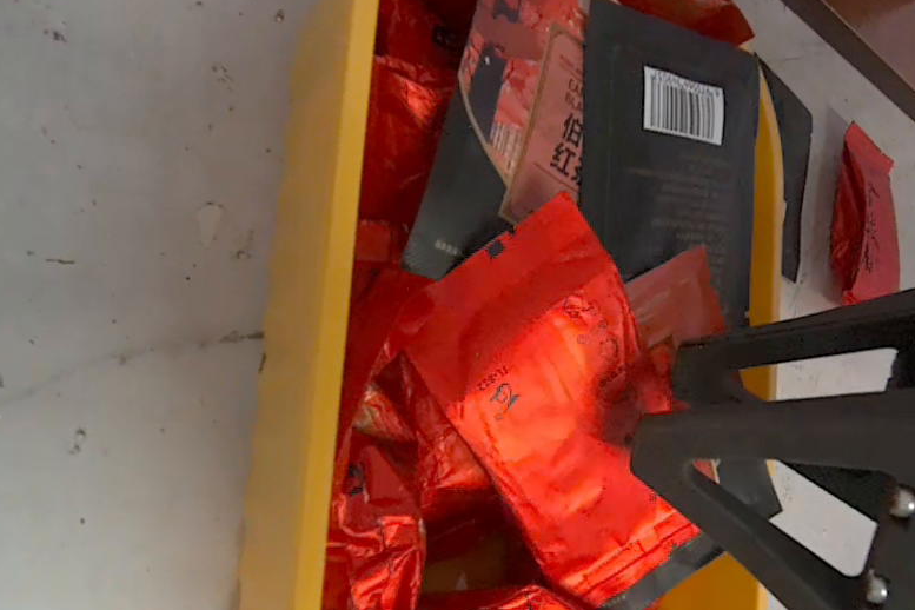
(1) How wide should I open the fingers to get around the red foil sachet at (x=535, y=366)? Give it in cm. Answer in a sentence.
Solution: Edge to edge, the red foil sachet at (x=535, y=366) spans 5.1 centimetres.
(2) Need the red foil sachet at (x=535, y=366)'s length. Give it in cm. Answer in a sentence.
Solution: Lengthwise, the red foil sachet at (x=535, y=366) comes in at around 10.2 centimetres.
